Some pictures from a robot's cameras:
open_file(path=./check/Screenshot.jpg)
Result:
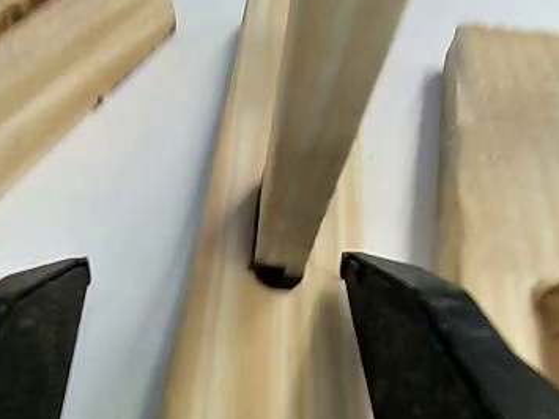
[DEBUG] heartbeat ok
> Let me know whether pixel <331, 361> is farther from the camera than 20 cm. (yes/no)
no
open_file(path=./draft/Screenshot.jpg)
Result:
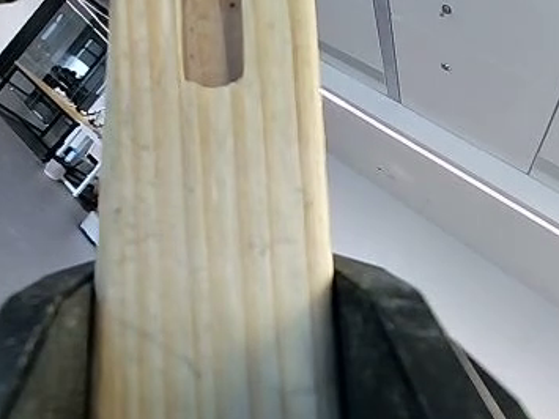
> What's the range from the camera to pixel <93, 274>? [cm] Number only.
8.1
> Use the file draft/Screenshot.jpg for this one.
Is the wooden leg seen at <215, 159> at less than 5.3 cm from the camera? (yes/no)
no
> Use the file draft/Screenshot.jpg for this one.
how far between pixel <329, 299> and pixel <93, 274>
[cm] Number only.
4.1
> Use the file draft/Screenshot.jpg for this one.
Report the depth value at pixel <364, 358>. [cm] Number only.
7.2
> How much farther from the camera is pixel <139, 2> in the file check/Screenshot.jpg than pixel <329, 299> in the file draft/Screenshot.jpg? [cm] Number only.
7.8
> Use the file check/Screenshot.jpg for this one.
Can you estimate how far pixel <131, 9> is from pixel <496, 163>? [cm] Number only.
12.3
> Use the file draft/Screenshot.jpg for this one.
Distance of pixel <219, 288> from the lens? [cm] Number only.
8.1
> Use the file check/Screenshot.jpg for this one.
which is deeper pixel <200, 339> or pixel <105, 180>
pixel <105, 180>
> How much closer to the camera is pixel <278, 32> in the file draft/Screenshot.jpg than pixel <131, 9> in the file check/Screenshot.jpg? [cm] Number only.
6.7
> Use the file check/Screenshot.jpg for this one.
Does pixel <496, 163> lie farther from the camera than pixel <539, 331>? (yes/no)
yes
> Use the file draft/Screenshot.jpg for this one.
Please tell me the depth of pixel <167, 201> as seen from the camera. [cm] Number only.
8.4
